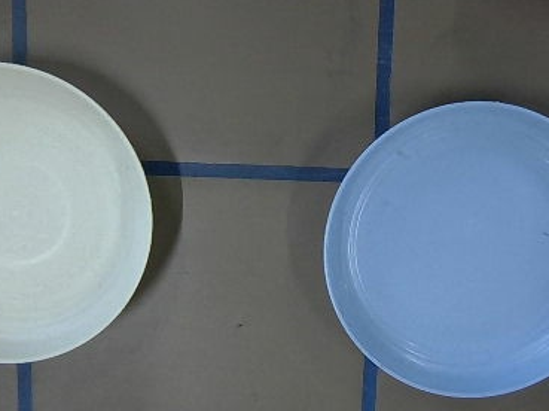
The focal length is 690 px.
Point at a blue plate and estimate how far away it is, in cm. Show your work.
Position in the image: (475, 234)
Edges: (474, 103), (474, 396)
Size in pixels = 396 − 103 = 293 px
Actual size ≈ 20.1 cm
Distance = focal length × actual size / size in pixels = 690 × 20.1 / 293 = 47.3 cm
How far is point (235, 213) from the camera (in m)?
0.481
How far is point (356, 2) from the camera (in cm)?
46.1
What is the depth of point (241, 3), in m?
0.461
